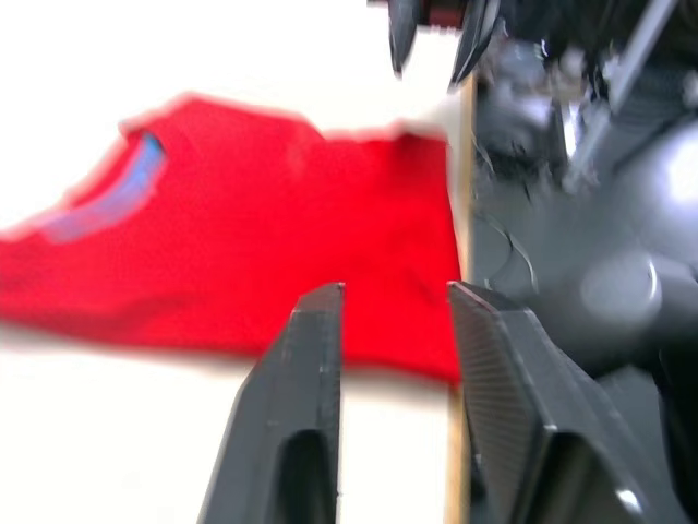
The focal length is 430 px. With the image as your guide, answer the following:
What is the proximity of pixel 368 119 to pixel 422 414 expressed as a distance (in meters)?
0.258

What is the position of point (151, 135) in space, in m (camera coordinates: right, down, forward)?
(-0.151, -0.095, 0.323)

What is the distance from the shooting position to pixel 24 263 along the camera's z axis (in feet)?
0.741

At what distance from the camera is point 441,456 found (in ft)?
0.525

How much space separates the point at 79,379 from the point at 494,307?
7.09 inches

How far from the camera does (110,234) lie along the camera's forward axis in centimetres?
24.5

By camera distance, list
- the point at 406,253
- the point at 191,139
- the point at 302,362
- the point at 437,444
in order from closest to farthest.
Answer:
the point at 302,362 < the point at 437,444 < the point at 406,253 < the point at 191,139

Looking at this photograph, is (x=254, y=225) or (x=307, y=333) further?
(x=254, y=225)

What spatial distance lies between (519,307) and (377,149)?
0.247m

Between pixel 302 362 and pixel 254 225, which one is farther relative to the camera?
pixel 254 225

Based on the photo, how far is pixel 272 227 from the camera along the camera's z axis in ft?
0.817

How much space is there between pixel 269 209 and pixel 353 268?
0.233 ft

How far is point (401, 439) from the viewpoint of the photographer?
0.537 feet

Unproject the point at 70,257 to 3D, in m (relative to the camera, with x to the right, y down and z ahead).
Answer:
(-0.152, -0.002, 0.231)

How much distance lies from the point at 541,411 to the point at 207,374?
15.3cm

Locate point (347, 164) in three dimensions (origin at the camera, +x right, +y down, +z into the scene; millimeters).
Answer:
(-2, -66, 292)

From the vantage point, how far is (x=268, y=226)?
0.820ft

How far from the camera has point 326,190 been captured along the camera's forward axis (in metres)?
0.273

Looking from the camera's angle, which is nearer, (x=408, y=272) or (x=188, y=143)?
(x=408, y=272)

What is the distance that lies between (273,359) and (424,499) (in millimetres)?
113

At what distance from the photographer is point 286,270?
225 mm

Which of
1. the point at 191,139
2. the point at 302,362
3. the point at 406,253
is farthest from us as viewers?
the point at 191,139

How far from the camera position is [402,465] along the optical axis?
158 mm
